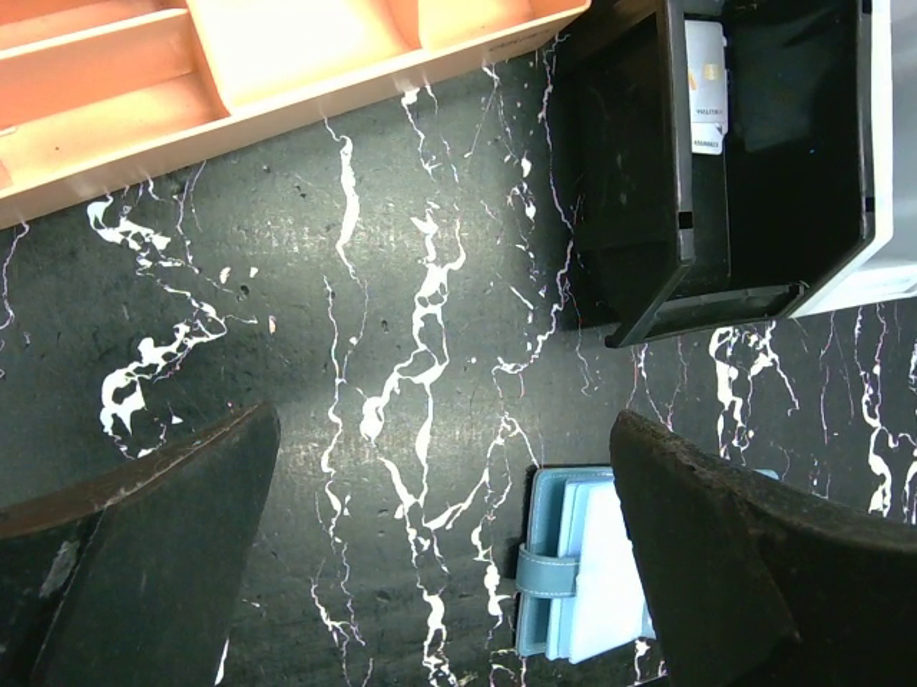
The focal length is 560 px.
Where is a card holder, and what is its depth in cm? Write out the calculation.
Position in the image: (581, 573)
Endpoints: (585, 467), (585, 660)
Apparent size = 660 - 467 = 193 px
Actual size ≈ 10.2 cm
Depth = focal length × actual size / apparent size = 560 × 10.2 / 193 = 29.6 cm
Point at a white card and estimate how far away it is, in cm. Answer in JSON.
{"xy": [705, 88], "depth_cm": 30.8}
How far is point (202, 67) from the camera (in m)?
0.199
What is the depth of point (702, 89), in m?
0.308
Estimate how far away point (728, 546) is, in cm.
8.5
